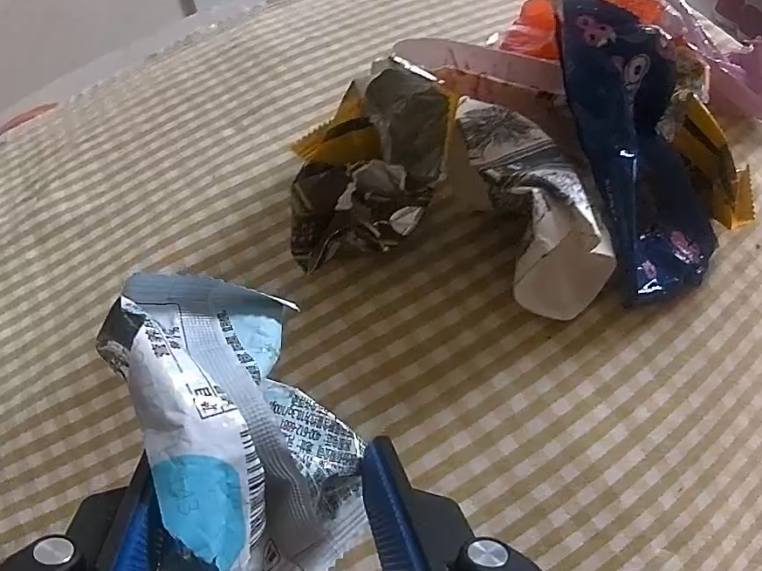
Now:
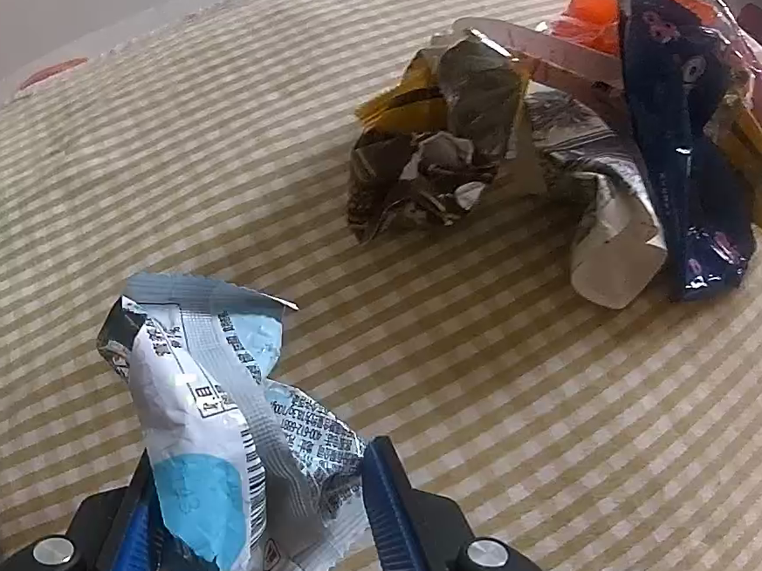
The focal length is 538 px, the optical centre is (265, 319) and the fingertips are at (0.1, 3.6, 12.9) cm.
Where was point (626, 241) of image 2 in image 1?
[570, 251]
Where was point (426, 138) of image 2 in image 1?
[359, 167]
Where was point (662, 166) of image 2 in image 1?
[607, 172]
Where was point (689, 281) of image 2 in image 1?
[642, 286]
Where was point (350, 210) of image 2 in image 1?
[293, 243]
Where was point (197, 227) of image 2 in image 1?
[156, 266]
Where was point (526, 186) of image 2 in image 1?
[472, 202]
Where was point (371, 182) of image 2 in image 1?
[309, 215]
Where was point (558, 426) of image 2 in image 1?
[506, 441]
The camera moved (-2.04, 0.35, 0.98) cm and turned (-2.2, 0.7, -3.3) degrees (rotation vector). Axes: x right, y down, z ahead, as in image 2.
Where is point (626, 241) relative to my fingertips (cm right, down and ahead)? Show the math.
Match in image 1: (570, 251)
Lens distortion: too large to triangulate
Depth ≈ 14.7 cm
Right of the camera ≈ 11.9 cm
Down from the camera ≈ -2.6 cm
From the fingertips = (right, down, depth) − fingertips = (11.9, -2.6, 14.7) − (0.1, 3.6, 12.9) = (11.8, -6.2, 1.8) cm
Between the fingers? no
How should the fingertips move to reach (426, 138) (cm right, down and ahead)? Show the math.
Match in image 1: (359, 167)
Lens distortion: too large to triangulate
Depth ≈ 16.8 cm
Right of the camera ≈ 5.4 cm
Down from the camera ≈ -6.1 cm
From the fingertips = (right, down, depth) − fingertips = (5.4, -6.1, 16.8) − (0.1, 3.6, 12.9) = (5.3, -9.7, 3.9) cm
Between the fingers? no
